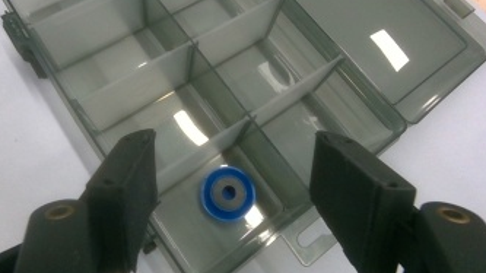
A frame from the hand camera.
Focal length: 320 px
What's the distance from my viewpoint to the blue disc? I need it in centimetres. 17.2
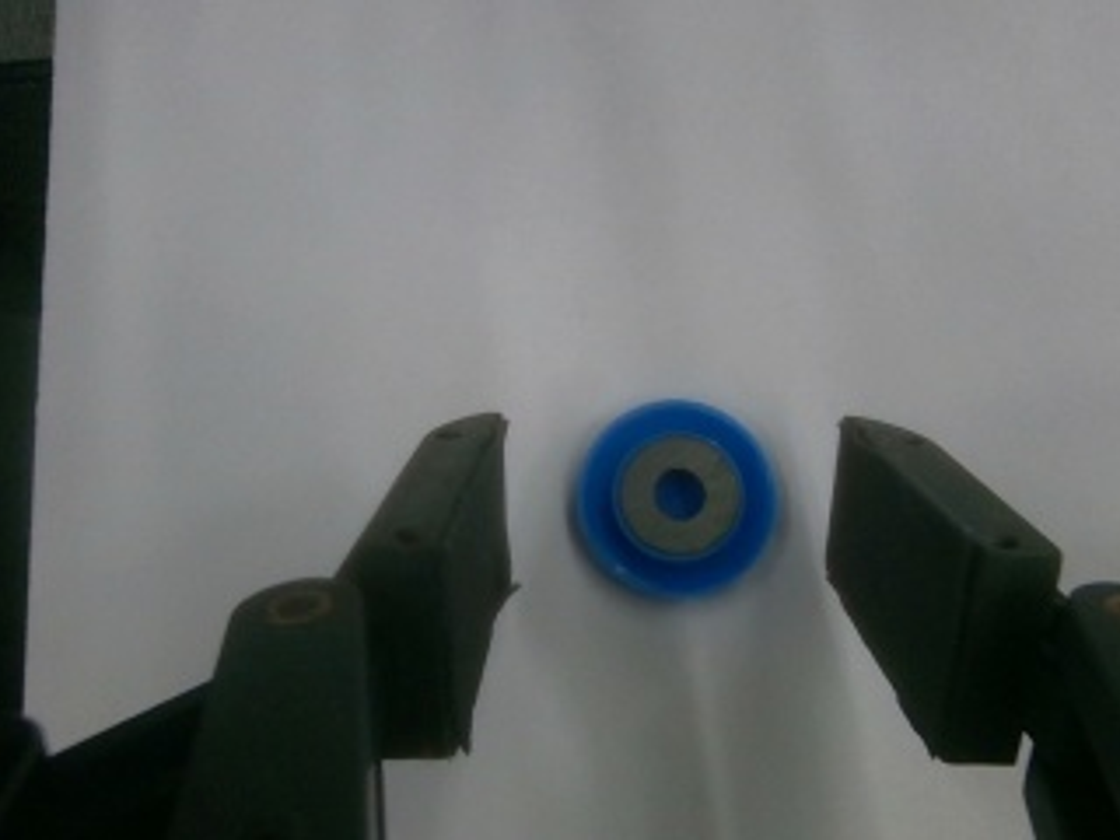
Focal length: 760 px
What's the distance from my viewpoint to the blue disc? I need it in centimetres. 11.6
